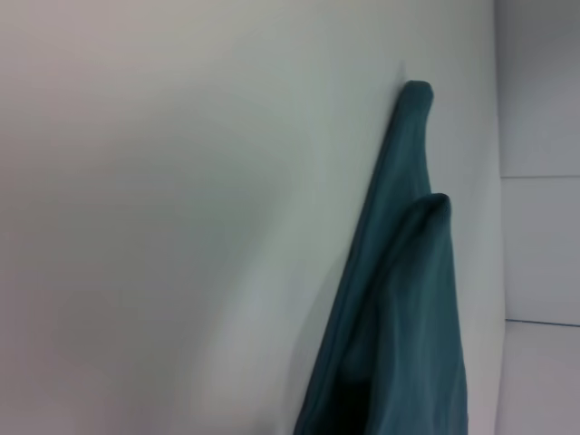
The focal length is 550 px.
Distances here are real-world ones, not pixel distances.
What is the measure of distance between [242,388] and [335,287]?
0.08 meters

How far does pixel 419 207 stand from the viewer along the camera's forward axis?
0.33m

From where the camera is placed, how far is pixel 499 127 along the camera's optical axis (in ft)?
3.14

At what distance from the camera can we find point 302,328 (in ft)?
0.66

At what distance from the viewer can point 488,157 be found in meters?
0.80

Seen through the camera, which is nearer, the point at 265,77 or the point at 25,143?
the point at 25,143

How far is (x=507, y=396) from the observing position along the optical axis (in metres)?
1.07

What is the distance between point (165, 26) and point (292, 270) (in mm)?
95

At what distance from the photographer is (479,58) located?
2.286 feet

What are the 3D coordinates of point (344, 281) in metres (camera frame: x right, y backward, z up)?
(0.026, -0.239, -0.026)

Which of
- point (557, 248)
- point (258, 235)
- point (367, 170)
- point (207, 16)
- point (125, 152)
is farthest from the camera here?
point (557, 248)

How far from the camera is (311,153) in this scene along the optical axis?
0.676ft

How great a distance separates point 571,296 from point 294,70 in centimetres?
109.2

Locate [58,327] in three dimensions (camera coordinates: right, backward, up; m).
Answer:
(-0.040, -0.098, -0.019)

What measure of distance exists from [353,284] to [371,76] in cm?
10.7

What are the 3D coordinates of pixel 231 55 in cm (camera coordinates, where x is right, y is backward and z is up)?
(-1.4, -15.2, 4.6)

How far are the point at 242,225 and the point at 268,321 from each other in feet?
0.12

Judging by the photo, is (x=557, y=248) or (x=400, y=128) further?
(x=557, y=248)

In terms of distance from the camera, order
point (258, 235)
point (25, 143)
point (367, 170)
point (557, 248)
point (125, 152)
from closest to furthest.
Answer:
1. point (25, 143)
2. point (125, 152)
3. point (258, 235)
4. point (367, 170)
5. point (557, 248)

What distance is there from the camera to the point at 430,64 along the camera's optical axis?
41.3 cm

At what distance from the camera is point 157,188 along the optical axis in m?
0.12

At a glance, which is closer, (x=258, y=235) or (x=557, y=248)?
(x=258, y=235)

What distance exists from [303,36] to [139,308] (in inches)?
4.81
